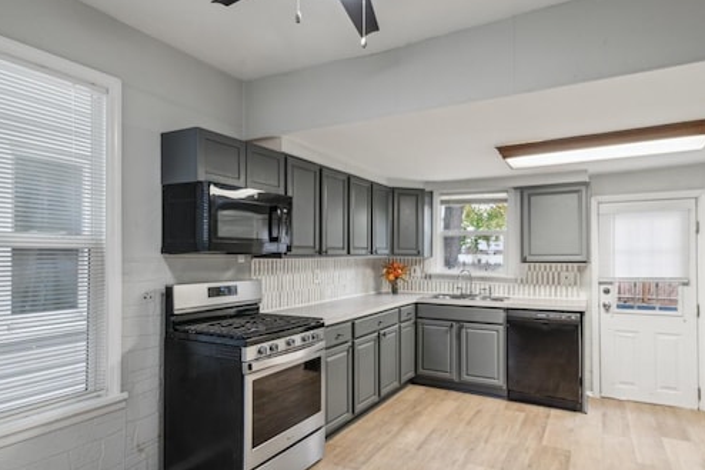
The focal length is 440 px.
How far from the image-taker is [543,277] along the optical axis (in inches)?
183

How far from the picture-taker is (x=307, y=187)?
3.53 metres

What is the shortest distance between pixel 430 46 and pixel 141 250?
208 centimetres

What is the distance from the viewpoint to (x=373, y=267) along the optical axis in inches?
207

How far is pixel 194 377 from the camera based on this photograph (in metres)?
2.52

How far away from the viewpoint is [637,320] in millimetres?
4200

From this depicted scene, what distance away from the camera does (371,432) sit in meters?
3.38

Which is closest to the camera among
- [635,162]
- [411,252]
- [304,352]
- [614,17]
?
[614,17]

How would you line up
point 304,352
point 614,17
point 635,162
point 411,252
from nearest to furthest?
point 614,17, point 304,352, point 635,162, point 411,252

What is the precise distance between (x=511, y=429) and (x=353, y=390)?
4.35 feet

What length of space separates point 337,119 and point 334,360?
68.2 inches

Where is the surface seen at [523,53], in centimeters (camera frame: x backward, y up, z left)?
(-237, 95, -90)

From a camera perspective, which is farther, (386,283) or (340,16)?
(386,283)

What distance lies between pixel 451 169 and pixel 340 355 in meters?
2.18

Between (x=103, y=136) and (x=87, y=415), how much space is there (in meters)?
1.50

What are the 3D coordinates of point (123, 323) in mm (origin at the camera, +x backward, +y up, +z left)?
(-2474, -508, 1304)

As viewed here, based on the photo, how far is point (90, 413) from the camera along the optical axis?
7.49 feet

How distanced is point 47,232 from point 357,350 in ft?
7.42

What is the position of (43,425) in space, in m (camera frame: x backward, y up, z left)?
(-2.09, -0.93, 1.50)

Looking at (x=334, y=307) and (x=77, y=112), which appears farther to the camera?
(x=334, y=307)

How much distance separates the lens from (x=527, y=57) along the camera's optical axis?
7.73ft

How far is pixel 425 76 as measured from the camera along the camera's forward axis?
2636mm

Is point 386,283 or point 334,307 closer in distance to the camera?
point 334,307
